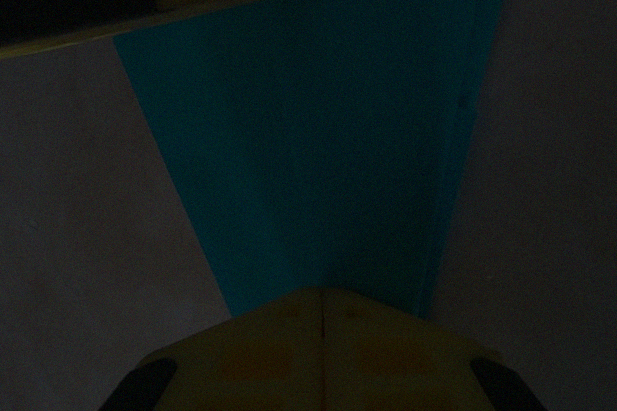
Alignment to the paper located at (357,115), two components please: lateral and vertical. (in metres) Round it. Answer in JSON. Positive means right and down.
{"right_m": 0.01, "down_m": -0.04}

